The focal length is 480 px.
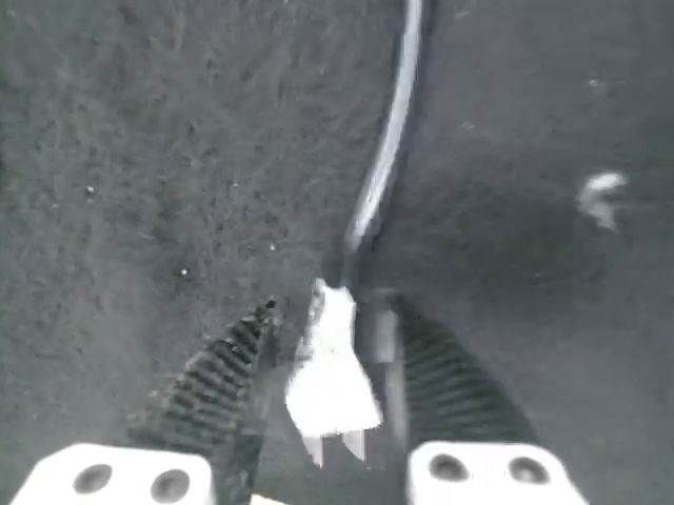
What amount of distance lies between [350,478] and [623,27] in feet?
0.502

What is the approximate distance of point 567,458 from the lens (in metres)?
0.154

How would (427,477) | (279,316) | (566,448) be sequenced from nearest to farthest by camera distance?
1. (427,477)
2. (279,316)
3. (566,448)

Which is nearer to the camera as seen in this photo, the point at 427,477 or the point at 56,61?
the point at 427,477

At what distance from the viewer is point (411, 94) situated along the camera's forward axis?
0.343ft

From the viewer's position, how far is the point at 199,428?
0.274 feet

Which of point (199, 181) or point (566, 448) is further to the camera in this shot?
point (566, 448)

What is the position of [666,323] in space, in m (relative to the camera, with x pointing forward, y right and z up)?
(0.127, 0.089, -0.021)

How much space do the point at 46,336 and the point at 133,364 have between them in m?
0.027

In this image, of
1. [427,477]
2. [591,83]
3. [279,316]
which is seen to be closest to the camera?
[427,477]

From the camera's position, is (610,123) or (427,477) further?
(610,123)

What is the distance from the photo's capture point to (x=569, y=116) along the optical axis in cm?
10.4

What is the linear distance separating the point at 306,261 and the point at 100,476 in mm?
69

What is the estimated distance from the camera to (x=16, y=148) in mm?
117

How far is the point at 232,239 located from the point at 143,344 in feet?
0.159

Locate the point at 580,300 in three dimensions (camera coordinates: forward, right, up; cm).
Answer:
(12.6, 6.5, -1.4)

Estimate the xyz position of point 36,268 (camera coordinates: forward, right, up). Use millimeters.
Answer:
(134, -83, -7)

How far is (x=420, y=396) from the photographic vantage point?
91 mm

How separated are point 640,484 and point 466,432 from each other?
119 mm

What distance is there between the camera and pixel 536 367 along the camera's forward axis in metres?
0.138

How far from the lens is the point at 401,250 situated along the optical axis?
4.84 inches

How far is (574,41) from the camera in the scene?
97 millimetres
